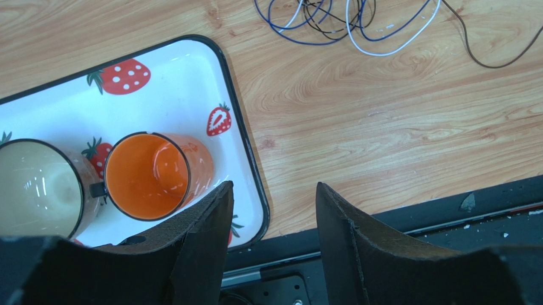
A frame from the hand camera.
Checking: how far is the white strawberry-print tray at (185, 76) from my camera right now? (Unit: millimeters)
344 mm
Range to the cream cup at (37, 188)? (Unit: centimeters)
34.7 cm
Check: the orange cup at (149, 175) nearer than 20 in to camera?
yes
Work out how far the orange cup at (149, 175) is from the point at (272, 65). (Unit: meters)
0.199 m
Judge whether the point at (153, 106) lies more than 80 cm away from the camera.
no
